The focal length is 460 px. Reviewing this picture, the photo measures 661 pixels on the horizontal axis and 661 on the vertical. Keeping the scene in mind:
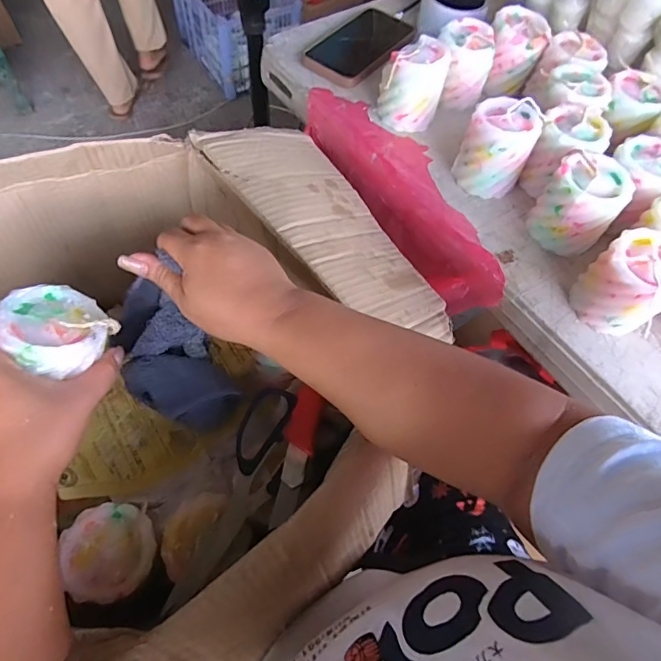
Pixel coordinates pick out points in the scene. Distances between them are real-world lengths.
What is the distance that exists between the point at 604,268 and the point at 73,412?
0.427 meters

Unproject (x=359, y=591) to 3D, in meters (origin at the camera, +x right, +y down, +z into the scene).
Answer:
(0.023, 0.212, 0.375)

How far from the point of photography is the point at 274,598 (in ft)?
1.107

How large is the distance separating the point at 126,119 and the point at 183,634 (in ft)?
5.597

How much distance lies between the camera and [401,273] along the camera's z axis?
0.466 m

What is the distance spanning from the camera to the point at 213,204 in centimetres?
48.7

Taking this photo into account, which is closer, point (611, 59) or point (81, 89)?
point (611, 59)

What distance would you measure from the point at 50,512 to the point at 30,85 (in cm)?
184.7

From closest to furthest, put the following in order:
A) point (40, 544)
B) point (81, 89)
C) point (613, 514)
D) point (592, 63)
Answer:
point (613, 514) → point (40, 544) → point (592, 63) → point (81, 89)

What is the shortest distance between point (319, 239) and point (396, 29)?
0.409 metres

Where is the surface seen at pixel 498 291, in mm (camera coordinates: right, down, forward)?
(166, -38, 458)

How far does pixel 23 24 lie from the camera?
177.9cm

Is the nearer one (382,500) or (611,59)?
(382,500)

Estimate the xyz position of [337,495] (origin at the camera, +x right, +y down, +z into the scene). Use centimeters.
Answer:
(0.5, 11.7, 32.9)

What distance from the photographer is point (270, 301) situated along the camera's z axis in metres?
0.315

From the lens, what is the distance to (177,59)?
1.634 metres

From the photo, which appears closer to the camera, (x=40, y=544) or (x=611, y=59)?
(x=40, y=544)

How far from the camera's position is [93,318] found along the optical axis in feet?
1.081

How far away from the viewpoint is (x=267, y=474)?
37.9cm

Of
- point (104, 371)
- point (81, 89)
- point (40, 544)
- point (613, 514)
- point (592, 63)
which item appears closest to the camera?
point (613, 514)

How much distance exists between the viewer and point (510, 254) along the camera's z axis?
18.21 inches

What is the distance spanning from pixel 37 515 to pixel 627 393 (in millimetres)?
450

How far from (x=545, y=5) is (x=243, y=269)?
53.5 centimetres
